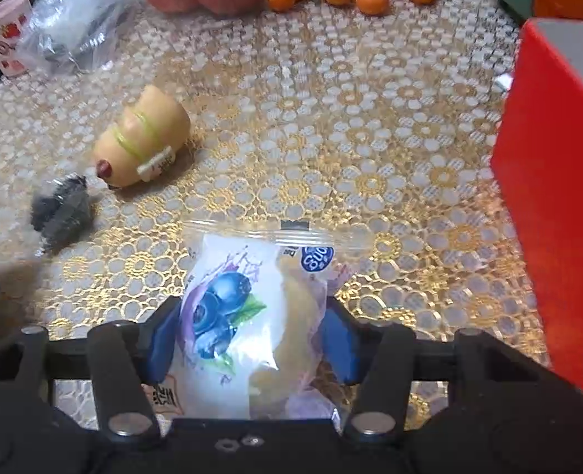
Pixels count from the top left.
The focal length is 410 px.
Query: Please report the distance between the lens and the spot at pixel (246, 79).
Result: 34.8 cm.
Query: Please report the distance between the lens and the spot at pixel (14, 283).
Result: 24.8 cm.
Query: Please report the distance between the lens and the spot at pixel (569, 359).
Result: 16.1 cm.
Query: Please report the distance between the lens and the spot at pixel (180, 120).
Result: 27.4 cm.
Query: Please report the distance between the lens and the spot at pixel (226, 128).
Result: 31.2 cm.
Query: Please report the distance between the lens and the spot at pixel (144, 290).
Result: 23.6 cm.
